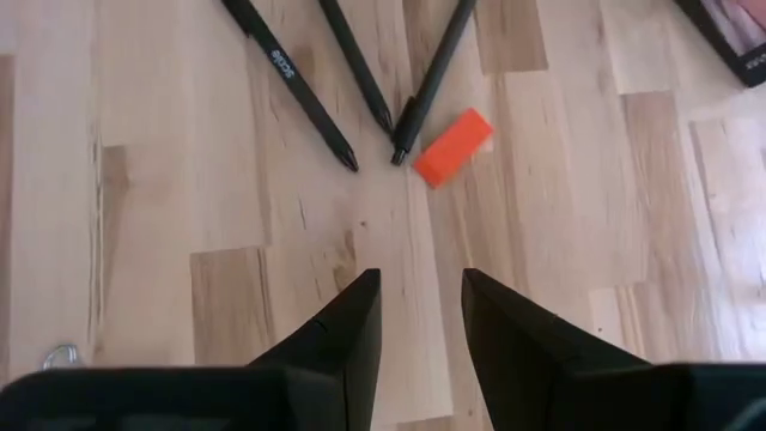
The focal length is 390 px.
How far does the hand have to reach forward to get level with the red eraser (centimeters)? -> 12.3
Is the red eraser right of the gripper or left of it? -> right
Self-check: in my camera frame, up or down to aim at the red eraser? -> up
